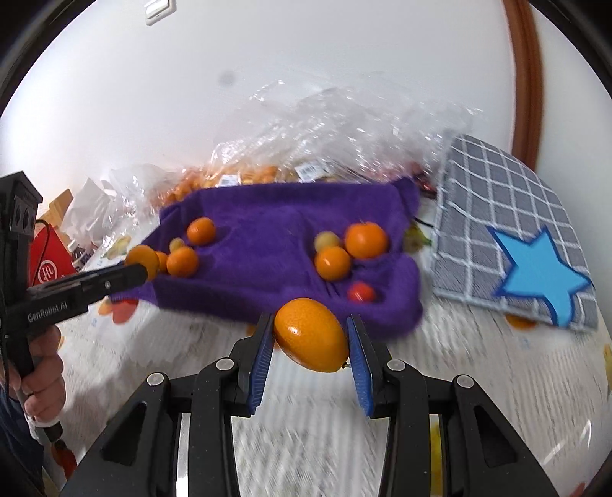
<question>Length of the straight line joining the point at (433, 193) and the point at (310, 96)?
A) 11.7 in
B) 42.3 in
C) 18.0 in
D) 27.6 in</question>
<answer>A) 11.7 in</answer>
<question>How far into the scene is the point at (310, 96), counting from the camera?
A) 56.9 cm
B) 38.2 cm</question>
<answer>B) 38.2 cm</answer>
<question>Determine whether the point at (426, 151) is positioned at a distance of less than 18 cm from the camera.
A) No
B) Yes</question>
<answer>A) No</answer>
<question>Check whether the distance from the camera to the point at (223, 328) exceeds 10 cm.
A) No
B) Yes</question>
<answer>B) Yes</answer>
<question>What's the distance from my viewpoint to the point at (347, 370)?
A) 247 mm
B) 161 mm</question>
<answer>B) 161 mm</answer>
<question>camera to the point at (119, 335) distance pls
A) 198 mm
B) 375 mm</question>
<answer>A) 198 mm</answer>
